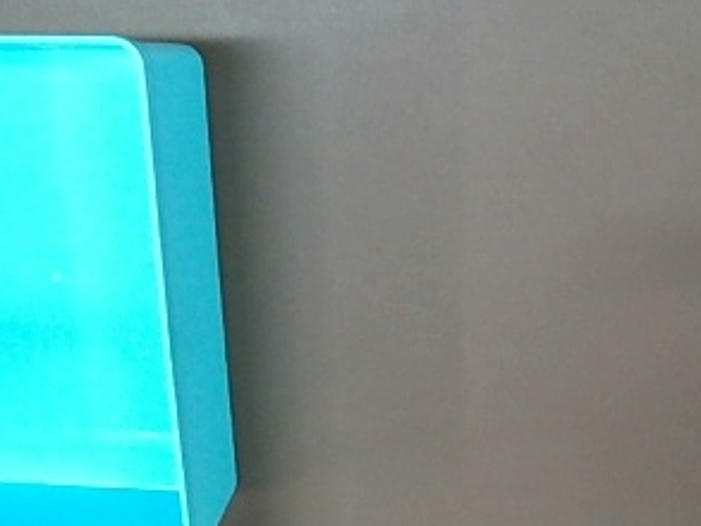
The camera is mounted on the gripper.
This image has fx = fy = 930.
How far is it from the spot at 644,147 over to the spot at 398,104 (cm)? 15.0 cm
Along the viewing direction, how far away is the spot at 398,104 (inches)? 22.1 in
